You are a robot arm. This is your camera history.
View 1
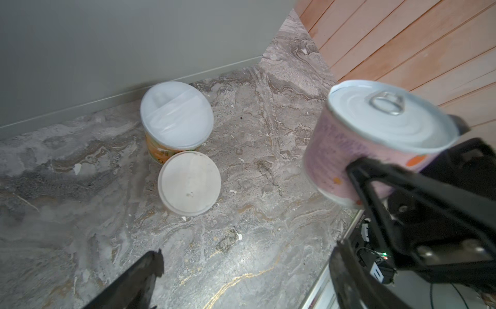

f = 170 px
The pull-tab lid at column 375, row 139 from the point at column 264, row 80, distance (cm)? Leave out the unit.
32.8
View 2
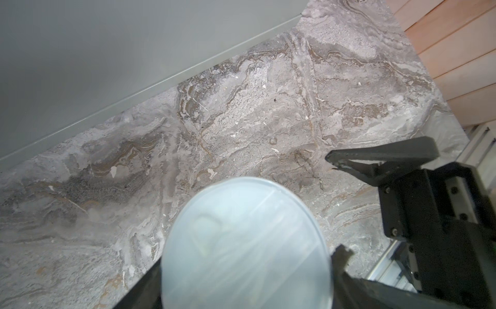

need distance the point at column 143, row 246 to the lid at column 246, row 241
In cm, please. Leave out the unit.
19.1
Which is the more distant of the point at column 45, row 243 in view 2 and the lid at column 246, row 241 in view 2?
point at column 45, row 243 in view 2
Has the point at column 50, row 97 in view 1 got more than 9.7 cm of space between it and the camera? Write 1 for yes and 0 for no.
1
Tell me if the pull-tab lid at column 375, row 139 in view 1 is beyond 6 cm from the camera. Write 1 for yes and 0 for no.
1
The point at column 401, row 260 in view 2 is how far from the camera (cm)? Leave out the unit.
29.3
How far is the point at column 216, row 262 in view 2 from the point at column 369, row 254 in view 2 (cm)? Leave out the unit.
32.2
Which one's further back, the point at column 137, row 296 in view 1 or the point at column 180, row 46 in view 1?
point at column 180, row 46 in view 1
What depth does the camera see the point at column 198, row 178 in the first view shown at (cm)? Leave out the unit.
19.1
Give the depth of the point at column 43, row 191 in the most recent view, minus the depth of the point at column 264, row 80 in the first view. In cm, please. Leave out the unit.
-19.2
